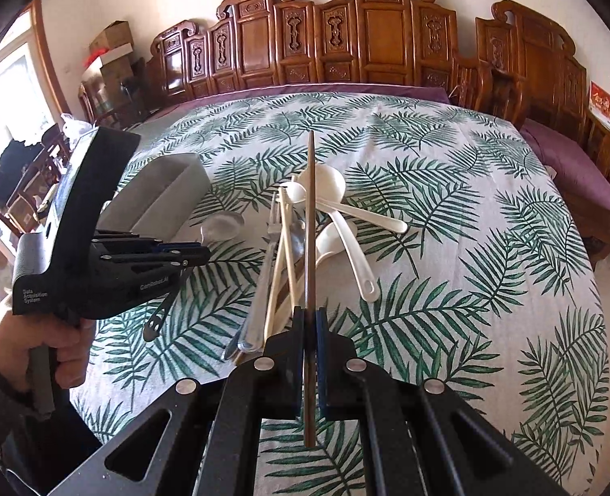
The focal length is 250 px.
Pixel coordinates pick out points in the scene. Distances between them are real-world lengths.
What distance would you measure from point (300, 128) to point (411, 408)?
0.463 m

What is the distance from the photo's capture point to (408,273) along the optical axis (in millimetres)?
208

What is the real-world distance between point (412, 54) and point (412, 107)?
29.00 inches

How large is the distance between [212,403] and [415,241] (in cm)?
22.3

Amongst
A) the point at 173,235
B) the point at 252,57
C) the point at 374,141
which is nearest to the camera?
the point at 173,235

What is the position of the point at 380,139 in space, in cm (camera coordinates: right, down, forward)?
(12.2, -17.7, 36.7)

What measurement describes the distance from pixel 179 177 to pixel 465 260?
335 mm

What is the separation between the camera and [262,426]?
0.470ft

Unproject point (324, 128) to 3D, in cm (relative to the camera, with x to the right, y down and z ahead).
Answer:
(3.5, -21.4, 41.4)

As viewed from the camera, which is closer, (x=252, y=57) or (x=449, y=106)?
(x=449, y=106)

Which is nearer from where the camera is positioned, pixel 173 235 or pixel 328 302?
pixel 328 302

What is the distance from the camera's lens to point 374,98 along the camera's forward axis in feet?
1.679

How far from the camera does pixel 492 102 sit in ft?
1.509

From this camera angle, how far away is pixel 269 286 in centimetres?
21.1

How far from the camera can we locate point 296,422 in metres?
0.144

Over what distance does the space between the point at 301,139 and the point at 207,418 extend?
412 millimetres

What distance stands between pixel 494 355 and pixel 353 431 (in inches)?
4.99

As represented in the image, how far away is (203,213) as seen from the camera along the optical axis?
1.003ft

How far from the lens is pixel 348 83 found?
38.67 inches

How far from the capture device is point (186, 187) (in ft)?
0.959

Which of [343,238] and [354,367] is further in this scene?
[343,238]

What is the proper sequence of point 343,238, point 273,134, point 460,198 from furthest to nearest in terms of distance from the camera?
point 273,134 > point 460,198 > point 343,238

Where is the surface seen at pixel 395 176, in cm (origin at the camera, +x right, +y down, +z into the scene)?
(11.6, -9.3, 29.8)
